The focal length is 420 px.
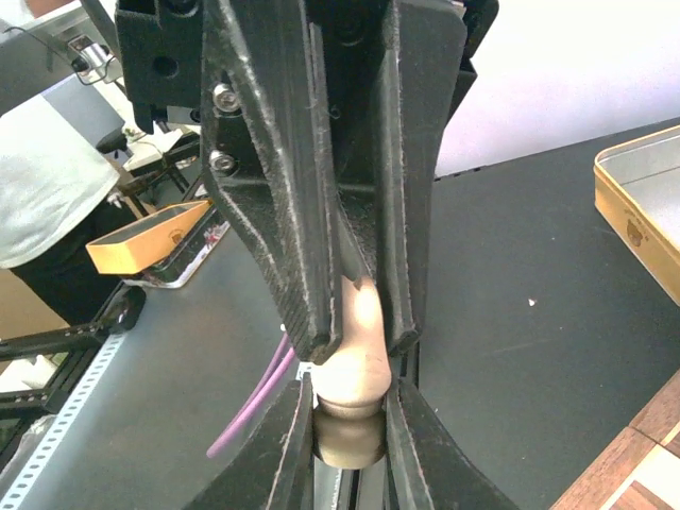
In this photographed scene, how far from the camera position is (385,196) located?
87 mm

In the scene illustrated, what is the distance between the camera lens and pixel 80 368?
63.4 cm

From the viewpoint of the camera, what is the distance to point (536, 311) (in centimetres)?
38.8

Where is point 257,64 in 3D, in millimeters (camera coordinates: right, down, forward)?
(-14, -35, 76)

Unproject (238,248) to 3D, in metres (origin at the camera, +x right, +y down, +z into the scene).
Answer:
(-0.164, -0.014, 0.705)

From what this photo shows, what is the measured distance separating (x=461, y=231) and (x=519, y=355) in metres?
0.19

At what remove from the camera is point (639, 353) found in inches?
12.70

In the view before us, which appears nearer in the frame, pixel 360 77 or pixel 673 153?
pixel 360 77

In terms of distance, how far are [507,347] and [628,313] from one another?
0.10 m

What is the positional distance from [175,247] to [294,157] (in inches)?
25.89

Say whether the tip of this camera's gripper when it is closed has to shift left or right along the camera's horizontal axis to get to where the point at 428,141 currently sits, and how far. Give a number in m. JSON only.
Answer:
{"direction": "right", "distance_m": 0.017}

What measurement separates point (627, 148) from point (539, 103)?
0.615ft

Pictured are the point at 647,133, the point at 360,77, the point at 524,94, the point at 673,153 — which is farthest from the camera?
the point at 524,94

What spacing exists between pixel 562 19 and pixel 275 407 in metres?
0.60

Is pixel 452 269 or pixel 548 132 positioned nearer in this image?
pixel 452 269

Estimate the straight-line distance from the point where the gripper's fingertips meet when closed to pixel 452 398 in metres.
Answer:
0.30

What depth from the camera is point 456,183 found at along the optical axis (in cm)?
58.8

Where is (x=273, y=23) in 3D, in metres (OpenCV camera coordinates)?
(-0.012, -0.044, 0.078)

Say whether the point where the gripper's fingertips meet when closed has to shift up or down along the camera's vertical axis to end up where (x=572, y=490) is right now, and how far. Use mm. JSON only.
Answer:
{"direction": "down", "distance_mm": 114}

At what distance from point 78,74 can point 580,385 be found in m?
0.94

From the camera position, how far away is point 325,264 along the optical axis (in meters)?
0.08

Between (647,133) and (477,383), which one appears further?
(647,133)

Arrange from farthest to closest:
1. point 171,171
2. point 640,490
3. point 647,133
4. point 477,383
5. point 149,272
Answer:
point 171,171 > point 149,272 > point 647,133 > point 477,383 > point 640,490

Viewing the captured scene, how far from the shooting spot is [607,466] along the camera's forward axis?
0.26 m

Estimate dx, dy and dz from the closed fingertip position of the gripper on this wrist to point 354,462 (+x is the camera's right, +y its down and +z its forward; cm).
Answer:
(0.1, 0.9, -1.1)

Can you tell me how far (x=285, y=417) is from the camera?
7.1 cm

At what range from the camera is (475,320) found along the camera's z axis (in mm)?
409
